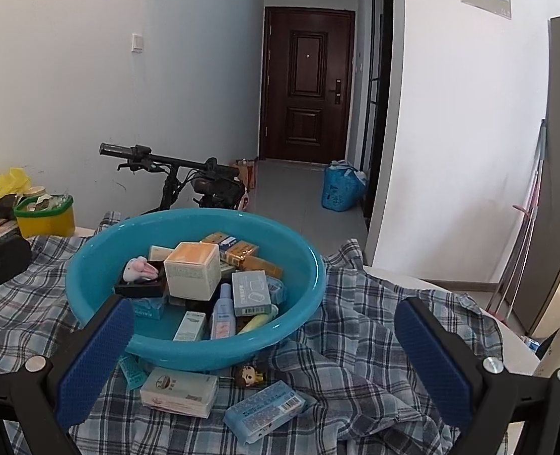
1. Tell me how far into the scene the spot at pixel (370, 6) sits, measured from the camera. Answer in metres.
I'd estimate 2.52 m.
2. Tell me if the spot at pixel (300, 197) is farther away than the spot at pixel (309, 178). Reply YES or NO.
NO
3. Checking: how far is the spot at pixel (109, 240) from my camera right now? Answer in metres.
0.43 m from the camera.
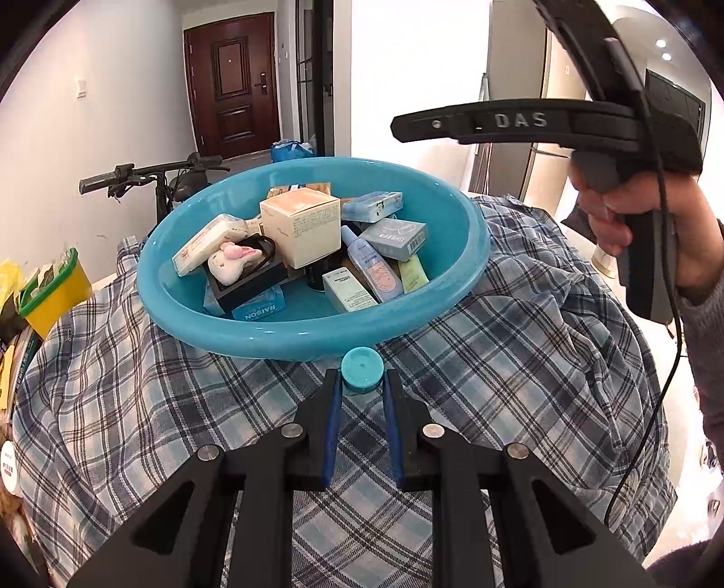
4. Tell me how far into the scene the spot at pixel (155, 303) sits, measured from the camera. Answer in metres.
I'd estimate 0.15 m.
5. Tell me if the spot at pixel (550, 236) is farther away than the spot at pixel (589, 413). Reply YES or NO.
YES
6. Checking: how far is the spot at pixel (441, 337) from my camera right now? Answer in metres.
0.26 m from the camera.
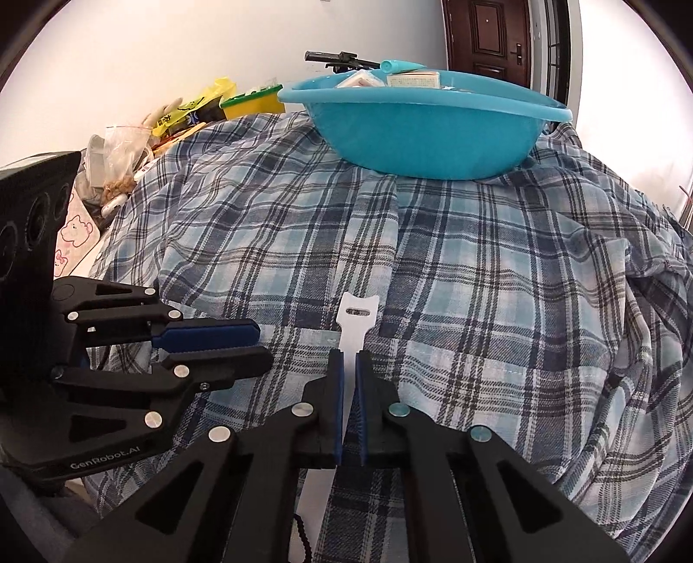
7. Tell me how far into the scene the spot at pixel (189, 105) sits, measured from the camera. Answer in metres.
I'd estimate 0.47 m.
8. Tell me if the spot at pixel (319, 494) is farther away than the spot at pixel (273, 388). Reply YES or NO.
NO
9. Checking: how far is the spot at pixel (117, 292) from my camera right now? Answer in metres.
0.11 m from the camera.
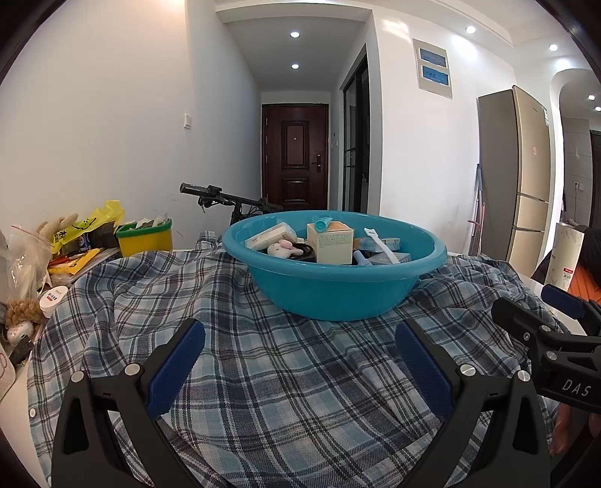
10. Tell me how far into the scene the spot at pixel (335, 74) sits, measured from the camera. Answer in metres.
I'd estimate 2.61 m.
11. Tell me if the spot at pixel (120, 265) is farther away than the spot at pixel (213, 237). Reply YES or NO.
NO
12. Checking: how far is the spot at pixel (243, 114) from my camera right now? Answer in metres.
2.41 m from the camera.
